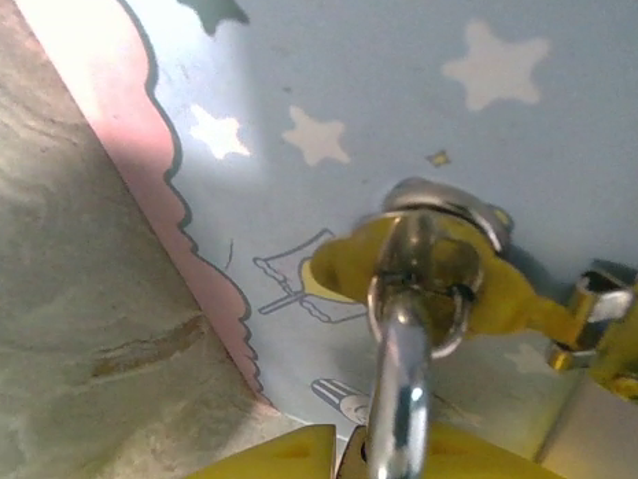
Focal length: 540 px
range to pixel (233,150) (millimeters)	61
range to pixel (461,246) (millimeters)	53
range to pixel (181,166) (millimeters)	67
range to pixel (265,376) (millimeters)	106
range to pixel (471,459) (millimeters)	73
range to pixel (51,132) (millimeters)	62
